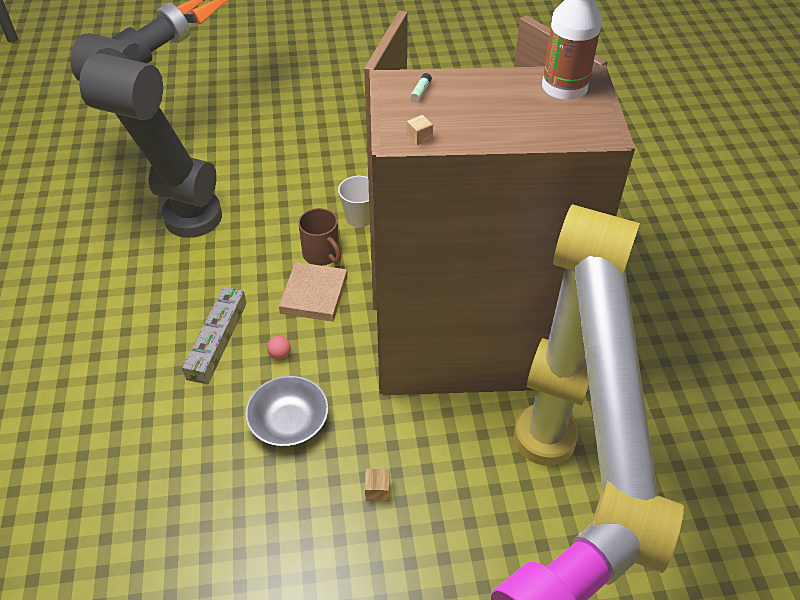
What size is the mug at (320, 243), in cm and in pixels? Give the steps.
True span ≈ 11.5 cm
Edges: (316, 208), (323, 265)
Apparent span = √((323 − 316)² + (265 − 208)²) = 57 px
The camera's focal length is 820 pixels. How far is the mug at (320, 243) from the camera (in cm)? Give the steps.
Depth = focal length × true span ÷ apparent span = 820 × 11.5 ÷ 57 = 165.4 cm
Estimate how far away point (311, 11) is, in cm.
224.0
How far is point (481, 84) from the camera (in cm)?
112.2
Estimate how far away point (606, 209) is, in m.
1.108
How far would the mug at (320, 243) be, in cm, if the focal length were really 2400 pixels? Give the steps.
Depth = focal length × true span ÷ apparent span = 2400 × 11.5 ÷ 57 = 484.2 cm
